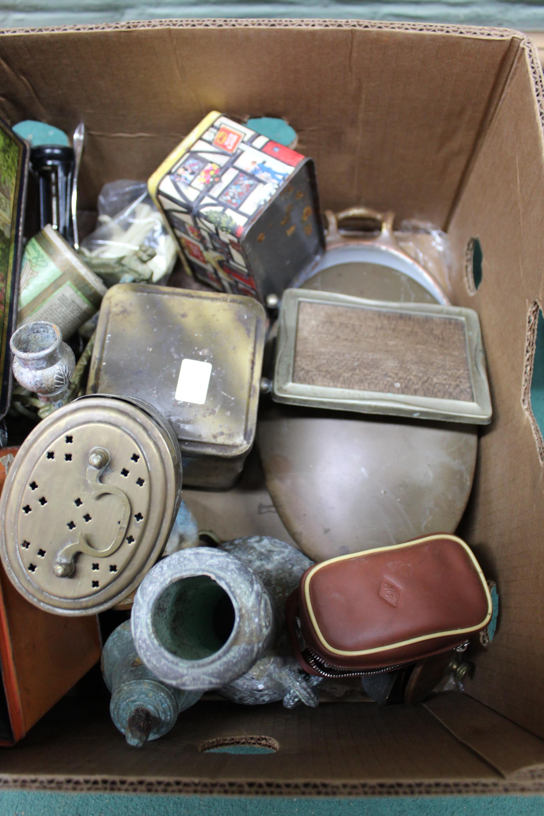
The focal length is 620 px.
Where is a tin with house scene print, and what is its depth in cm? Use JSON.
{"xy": [240, 207], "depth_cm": 52.7}
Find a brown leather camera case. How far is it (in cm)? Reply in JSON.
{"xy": [388, 605], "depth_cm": 45.8}
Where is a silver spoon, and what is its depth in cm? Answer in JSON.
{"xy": [78, 161], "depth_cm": 62.1}
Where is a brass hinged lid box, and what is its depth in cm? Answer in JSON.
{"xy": [187, 370], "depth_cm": 50.4}
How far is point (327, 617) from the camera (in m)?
0.449
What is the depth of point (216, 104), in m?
0.591
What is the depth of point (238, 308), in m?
0.527
